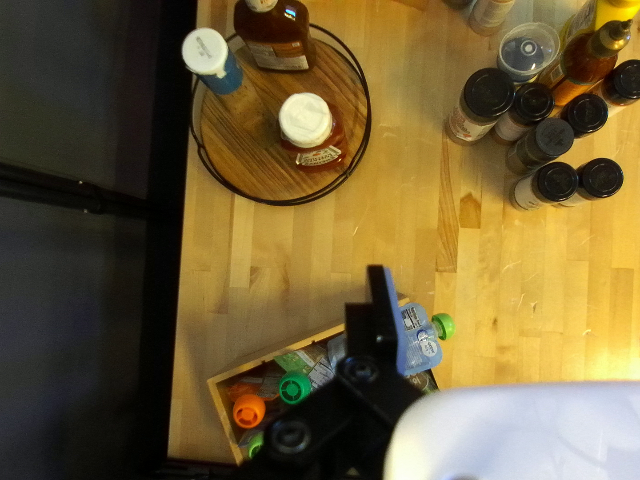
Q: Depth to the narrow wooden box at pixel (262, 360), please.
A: 54.0 centimetres
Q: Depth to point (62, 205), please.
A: 65.2 centimetres
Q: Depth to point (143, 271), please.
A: 86.2 centimetres
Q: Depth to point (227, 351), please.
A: 65.1 centimetres
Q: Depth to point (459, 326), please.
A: 62.0 centimetres
